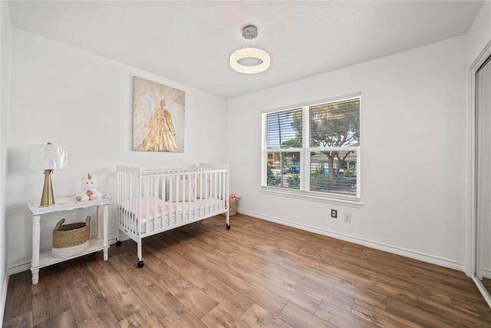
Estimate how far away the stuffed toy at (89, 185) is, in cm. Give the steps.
Endpoints: (75, 196), (104, 196)
Real size: about 29.7 cm
Apparent size = 104 - 75 = 29 px
Focal length: about 190 px
Depth = focal length * real size / apparent size = 190 * 29.7 / 29 = 194.6 cm
